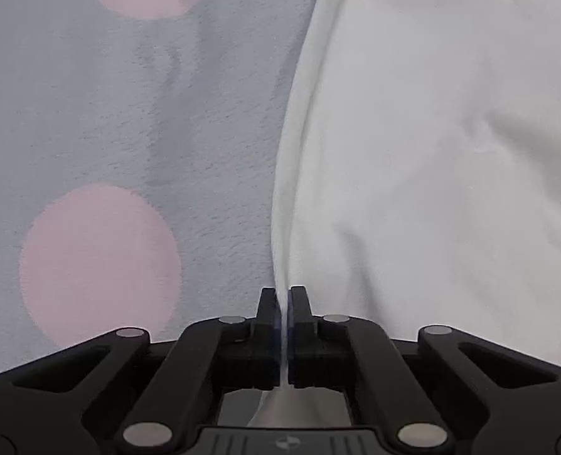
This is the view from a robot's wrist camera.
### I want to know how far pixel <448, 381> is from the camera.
8.4cm

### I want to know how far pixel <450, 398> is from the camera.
8.2cm

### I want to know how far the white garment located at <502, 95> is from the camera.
17.9cm

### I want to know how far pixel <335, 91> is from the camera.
18.4cm

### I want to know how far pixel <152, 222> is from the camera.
19.4cm

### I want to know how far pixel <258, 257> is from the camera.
18.9cm

